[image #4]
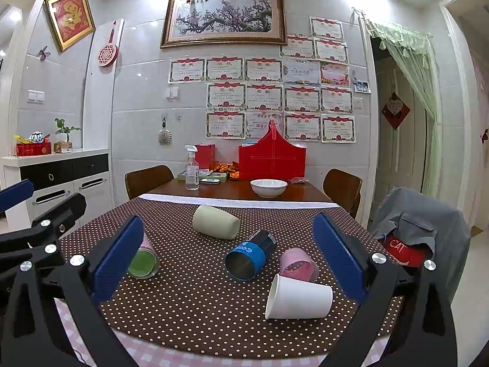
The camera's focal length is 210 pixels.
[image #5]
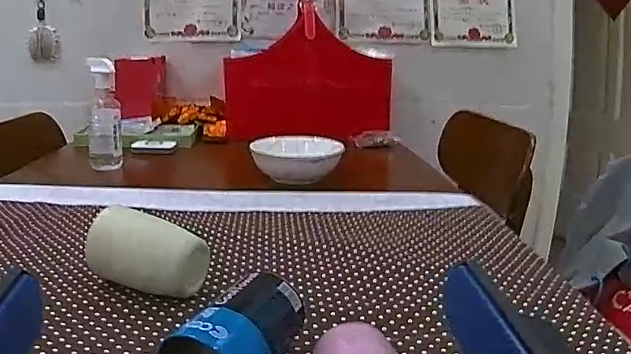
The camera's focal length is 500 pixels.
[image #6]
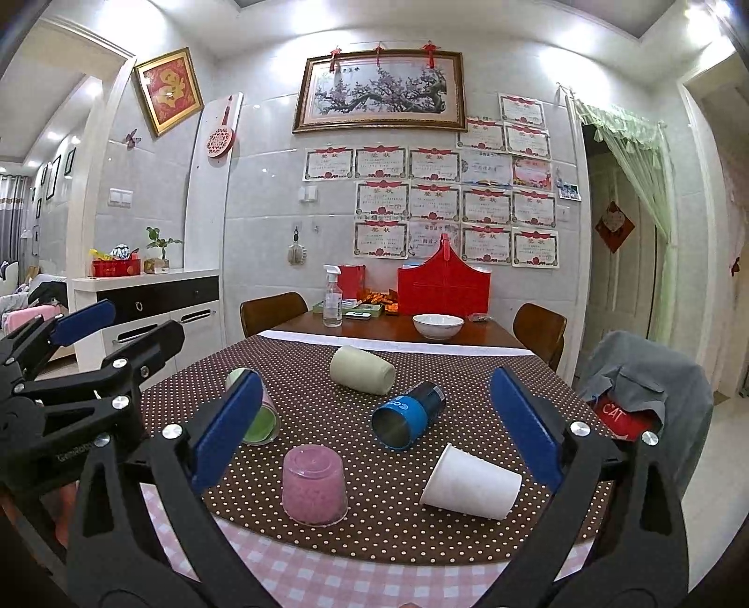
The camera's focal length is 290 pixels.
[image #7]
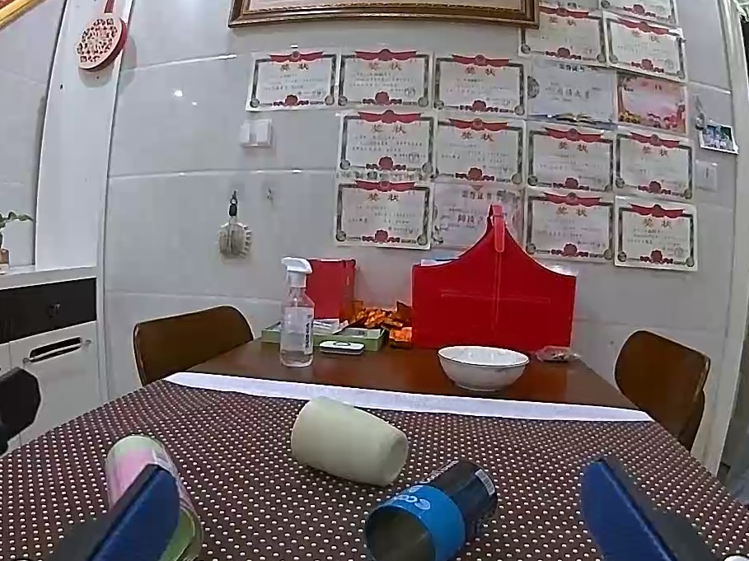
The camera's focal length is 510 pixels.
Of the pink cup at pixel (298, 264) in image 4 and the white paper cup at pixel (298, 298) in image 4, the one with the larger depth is the pink cup.
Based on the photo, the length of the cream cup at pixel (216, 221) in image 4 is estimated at 121 millimetres.
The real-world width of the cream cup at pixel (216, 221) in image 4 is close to 75 millimetres.
